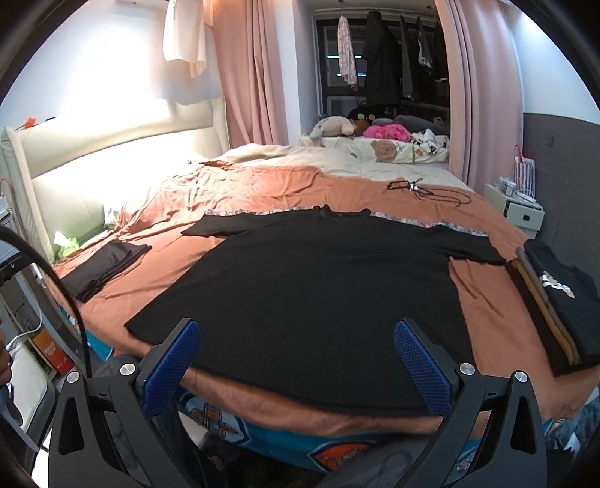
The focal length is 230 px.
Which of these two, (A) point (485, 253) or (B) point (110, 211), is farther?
(B) point (110, 211)

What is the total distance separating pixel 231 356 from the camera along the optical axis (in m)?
0.285

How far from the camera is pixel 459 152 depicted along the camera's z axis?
1.300 meters

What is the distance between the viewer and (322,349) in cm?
29.2

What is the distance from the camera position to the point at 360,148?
5.456ft

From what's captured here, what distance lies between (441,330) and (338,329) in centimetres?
16.0

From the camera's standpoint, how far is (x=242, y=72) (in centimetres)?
146.6

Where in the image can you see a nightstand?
[521,210]

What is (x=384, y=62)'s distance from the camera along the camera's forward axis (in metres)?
1.422

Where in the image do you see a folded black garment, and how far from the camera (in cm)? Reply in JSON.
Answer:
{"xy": [101, 272], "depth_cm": 47.2}

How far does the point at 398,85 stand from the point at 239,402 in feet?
7.619

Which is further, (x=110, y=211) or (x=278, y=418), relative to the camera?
(x=110, y=211)

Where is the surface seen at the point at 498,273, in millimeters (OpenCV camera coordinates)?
(492, 36, 427)

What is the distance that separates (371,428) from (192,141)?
1722 mm

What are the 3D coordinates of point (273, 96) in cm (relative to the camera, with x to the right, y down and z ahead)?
(-17.2, -123.7, 152.3)

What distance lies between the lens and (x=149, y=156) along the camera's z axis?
103.6 centimetres

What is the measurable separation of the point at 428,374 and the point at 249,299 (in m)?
0.331

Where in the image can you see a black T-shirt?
(323, 278)

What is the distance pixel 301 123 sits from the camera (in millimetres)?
1671

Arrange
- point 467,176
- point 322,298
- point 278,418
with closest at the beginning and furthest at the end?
point 278,418
point 322,298
point 467,176
